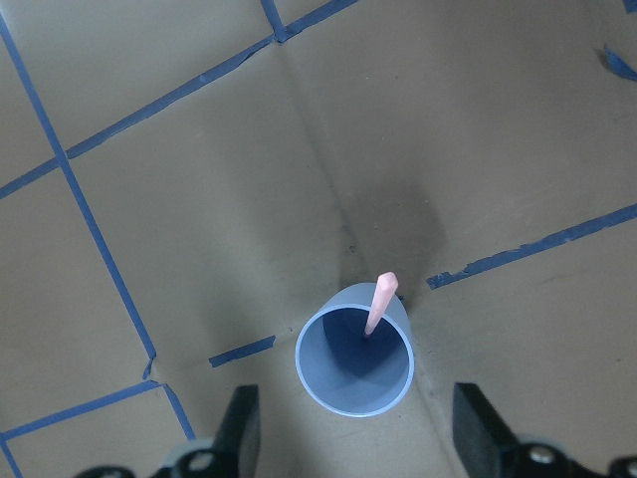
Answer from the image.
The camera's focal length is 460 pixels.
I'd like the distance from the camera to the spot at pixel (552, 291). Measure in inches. around 14.4 inches
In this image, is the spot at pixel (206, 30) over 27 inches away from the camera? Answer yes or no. no
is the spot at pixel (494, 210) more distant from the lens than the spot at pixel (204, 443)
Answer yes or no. no
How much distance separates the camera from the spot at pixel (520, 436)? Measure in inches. around 15.4 inches
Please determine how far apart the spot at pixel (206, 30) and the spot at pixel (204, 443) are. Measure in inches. around 15.5 inches
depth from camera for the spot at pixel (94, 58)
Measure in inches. around 16.6 inches
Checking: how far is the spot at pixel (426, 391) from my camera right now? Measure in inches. around 15.9 inches
